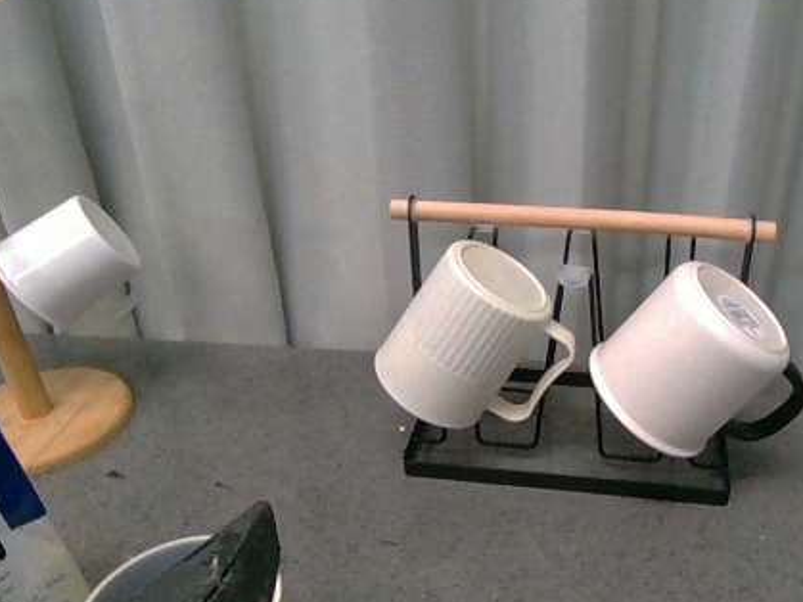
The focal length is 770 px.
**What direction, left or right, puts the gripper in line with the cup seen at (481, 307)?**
left

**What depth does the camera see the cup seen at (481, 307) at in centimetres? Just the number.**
44.3

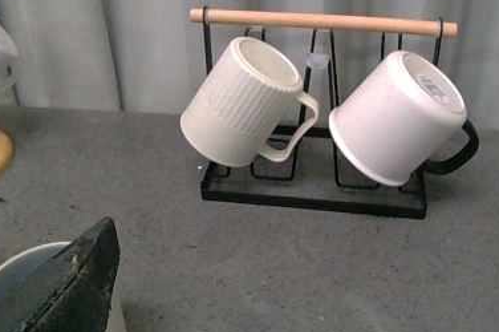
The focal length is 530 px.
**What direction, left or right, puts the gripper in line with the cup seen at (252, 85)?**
left

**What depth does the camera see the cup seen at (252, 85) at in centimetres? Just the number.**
44.5

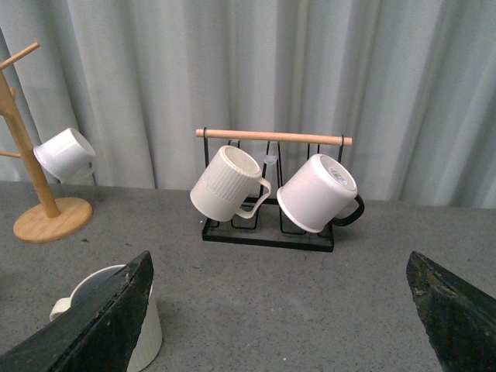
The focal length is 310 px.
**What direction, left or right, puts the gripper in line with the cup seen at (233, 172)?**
left

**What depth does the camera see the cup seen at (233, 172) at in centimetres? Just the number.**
44.4

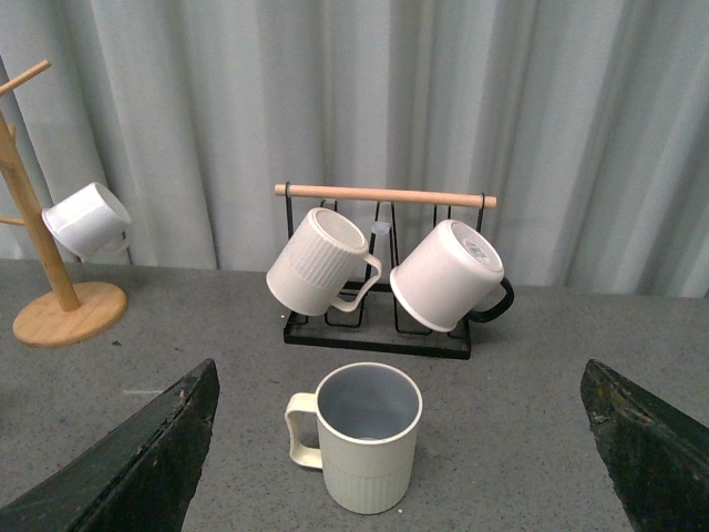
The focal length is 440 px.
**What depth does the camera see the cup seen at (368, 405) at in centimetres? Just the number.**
40.0

